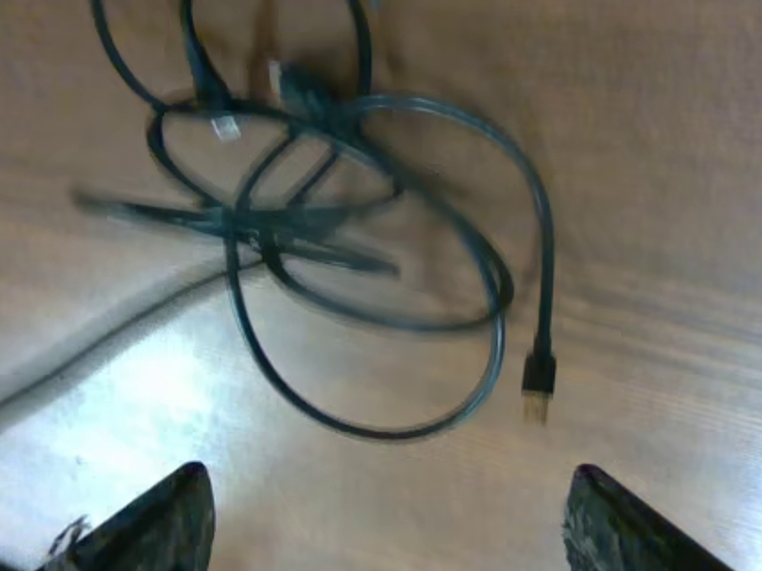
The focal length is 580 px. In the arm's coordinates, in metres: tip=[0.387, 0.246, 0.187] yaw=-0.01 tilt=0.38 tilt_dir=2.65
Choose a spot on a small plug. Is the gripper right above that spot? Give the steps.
Small plug: at (538, 405)
Spot straight below the gripper: (530, 271)
Error right in the picture ≈ 0.009 m
Error up in the picture ≈ -0.068 m
Picture right, in the arm's axes = (cos(yaw), sin(yaw)) = (cos(-0.01), sin(-0.01)) = (1.000, -0.010)
Picture up, in the arm's axes = (-sin(yaw), cos(yaw)) = (0.010, 1.000)
Move = error right · picture right + error up · picture up = 0.009 · (1.000, -0.010) + (-0.068) · (0.010, 1.000) = (0.008, -0.068) m
New position = tip + move = (0.387, 0.246) + (0.008, -0.068) = (0.395, 0.178) m
Distance to move = √(0.008² + (-0.068)²) = 0.068 m
Lined up (within 0.02 m)? 0.068 ≥ 0.02, so no
